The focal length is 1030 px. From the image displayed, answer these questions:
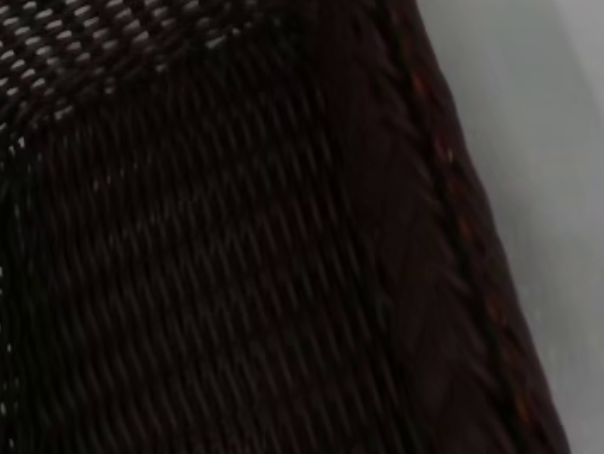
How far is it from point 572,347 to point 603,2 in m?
0.126

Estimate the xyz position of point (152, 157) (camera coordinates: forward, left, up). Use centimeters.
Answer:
(40.7, 5.8, 2.7)

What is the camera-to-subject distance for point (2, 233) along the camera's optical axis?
16.58 inches

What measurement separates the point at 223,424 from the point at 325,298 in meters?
0.055

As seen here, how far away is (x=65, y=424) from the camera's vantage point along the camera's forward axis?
38.2 cm

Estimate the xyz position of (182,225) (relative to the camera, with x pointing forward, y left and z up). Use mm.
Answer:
(392, 44, 1)

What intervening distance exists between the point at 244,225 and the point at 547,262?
11.1 centimetres

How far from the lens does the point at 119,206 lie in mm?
405

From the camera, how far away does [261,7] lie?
401 millimetres

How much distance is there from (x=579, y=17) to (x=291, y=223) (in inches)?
5.06

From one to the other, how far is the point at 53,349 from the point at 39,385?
0.013m

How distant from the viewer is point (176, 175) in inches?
15.75

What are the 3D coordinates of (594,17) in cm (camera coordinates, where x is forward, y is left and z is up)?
(36.3, -10.6, 7.6)

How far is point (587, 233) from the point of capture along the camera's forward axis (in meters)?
0.343

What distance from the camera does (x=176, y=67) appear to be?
415mm

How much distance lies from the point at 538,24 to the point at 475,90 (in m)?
0.034

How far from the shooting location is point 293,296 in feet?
1.199

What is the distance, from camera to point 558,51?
365mm
